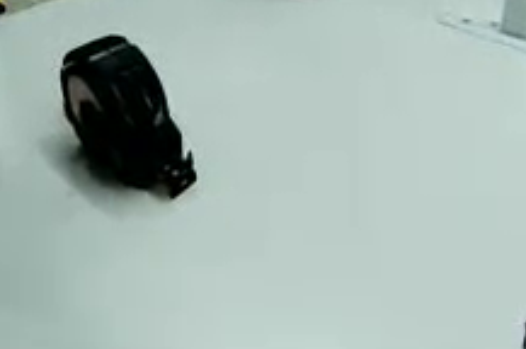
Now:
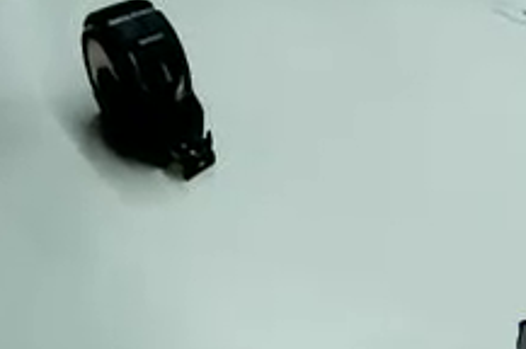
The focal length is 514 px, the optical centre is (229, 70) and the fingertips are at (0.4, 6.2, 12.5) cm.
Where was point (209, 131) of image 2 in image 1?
[188, 152]
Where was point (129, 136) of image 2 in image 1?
[114, 163]
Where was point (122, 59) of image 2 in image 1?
[105, 91]
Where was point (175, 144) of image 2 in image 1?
[159, 166]
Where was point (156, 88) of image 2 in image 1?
[138, 116]
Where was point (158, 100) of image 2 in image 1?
[140, 127]
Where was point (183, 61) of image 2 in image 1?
[160, 90]
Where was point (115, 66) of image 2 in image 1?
[98, 98]
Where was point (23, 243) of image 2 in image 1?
[24, 269]
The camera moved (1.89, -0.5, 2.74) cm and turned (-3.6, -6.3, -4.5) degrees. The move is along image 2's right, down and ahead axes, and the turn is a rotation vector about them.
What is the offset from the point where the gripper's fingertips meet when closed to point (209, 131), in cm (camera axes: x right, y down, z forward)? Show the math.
In image 1: (188, 152)
Lens distortion: small
With the camera's turn undone = (188, 152) rotated by (3.6, 6.3, 4.5) degrees = (240, 118)
Parallax in x = 240 - 209 = 31 px
Pixels from centre = 240 - 229 = 11 px
Depth = (focal length * move right - pixels from centre * move ahead) / parallax = (514 * 1.89 - 11 * 2.74) / 31 = (971.46 - 30.14) / 31 = 941.32 / 31 = 30.4 cm
Right of the camera = (x - centre x) * depth / focal length = (209 - 229) * 30.4 / 514 = -1.2 cm
Down from the camera = (y - centre y) * depth / focal length = (131 - 70) * 30.4 / 514 = 3.6 cm
From the fingertips = (right, down, depth) - fingertips = (-1.2, 3.6, 30.4) - (0.4, 6.2, 12.5) = (-1.6, -2.6, 17.9) cm
Would the fingertips close on that exact spot? no
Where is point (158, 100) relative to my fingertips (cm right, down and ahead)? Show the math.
In image 1: (140, 127)
Lens distortion: small
With the camera's turn undone = (140, 127) rotated by (3.6, 6.3, 4.5) degrees = (195, 89)
Parallax in x = 195 - 158 = 37 px
Pixels from centre = 195 - 229 = -34 px
Depth = (focal length * move right - pixels from centre * move ahead) / parallax = (514 * 1.89 - (-34) * 2.74) / 37 = (971.46 - (-93.16)) / 37 = 1064.62 / 37 = 28.8 cm
Right of the camera = (x - centre x) * depth / focal length = (158 - 229) * 28.8 / 514 = -4.0 cm
Down from the camera = (y - centre y) * depth / focal length = (100 - 70) * 28.8 / 514 = 1.7 cm
From the fingertips = (right, down, depth) - fingertips = (-4.0, 1.7, 28.8) - (0.4, 6.2, 12.5) = (-4.4, -4.5, 16.3) cm
Would the fingertips close on that exact spot? no
